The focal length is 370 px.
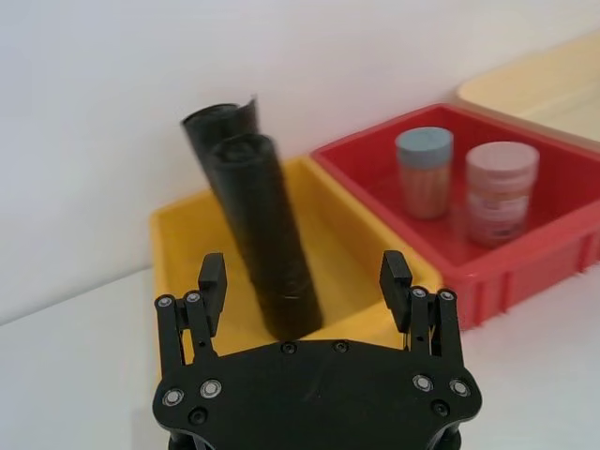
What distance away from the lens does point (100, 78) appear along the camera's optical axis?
0.329m

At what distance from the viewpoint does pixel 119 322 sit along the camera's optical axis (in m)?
0.371

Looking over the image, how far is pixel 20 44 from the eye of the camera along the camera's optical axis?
0.964 ft

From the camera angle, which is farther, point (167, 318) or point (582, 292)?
point (582, 292)

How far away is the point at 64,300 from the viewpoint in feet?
1.350

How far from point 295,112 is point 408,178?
149 mm

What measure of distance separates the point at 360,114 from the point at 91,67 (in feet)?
0.957

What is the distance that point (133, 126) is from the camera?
1.173 ft

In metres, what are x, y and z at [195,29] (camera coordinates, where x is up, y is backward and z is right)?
(0.185, -0.343, -0.097)

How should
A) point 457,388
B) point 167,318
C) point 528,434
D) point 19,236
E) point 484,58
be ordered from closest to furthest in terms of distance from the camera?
point 457,388
point 167,318
point 528,434
point 19,236
point 484,58

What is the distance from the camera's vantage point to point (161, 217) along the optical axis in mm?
380

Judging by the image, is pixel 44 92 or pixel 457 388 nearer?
pixel 457 388

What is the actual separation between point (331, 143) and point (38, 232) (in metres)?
0.327

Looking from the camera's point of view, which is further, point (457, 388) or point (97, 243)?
point (97, 243)

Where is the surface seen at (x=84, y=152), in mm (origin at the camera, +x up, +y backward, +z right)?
(71, -350, -205)

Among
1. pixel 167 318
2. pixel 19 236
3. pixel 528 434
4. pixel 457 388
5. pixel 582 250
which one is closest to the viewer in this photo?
pixel 457 388

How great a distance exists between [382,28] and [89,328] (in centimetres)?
45.3

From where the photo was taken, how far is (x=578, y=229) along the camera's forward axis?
0.852 ft

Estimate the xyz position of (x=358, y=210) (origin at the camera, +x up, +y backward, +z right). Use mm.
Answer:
(14, -322, 52)

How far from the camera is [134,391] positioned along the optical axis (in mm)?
306

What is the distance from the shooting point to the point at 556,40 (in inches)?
20.59

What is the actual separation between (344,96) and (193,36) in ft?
0.592

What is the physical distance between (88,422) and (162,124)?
27.1 centimetres
